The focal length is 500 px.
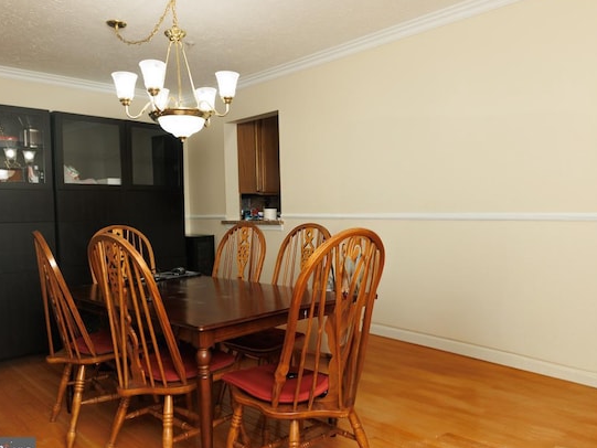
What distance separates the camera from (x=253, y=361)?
340cm

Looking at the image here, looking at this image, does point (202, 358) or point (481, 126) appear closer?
point (202, 358)

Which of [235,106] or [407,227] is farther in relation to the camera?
[235,106]

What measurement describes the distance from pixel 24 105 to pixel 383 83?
3.18 meters

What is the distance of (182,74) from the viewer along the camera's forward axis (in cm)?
470

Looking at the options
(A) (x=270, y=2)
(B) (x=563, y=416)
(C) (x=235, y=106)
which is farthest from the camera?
(C) (x=235, y=106)

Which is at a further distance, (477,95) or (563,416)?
(477,95)

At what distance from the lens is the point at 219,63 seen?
4.35 m

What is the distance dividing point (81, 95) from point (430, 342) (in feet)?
12.9

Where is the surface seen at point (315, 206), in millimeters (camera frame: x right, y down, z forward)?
(146, -149, 4366)

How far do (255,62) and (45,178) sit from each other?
1.94 metres

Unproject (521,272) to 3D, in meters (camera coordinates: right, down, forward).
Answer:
(1.37, 0.30, 3.04)

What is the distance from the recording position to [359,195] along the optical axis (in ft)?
13.0

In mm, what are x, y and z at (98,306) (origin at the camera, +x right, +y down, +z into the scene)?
(-962, 397, 2438)

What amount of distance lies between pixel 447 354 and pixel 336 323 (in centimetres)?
208

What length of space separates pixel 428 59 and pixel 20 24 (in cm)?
276

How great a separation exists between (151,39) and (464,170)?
95.9 inches

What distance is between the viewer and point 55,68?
14.6ft

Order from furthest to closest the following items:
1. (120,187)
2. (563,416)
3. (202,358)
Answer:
1. (120,187)
2. (563,416)
3. (202,358)

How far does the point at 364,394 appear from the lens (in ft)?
8.92

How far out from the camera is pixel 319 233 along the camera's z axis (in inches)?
113

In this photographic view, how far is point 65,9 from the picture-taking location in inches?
124

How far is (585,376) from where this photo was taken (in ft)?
9.07
